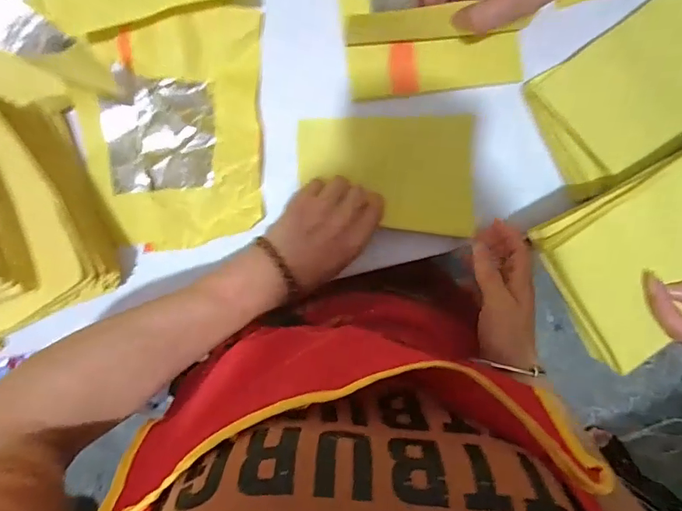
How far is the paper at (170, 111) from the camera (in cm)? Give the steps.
Opposite edges: (173, 13), (172, 250)
True size ≈ 21.5 cm
Size in pixels = √((173 - 172)² + (250 - 13)²) = 237 px
Focal length ≈ 480 px
Depth = focal length · true size / size in pixels = 480 · 21.5 / 237 = 43.5 cm
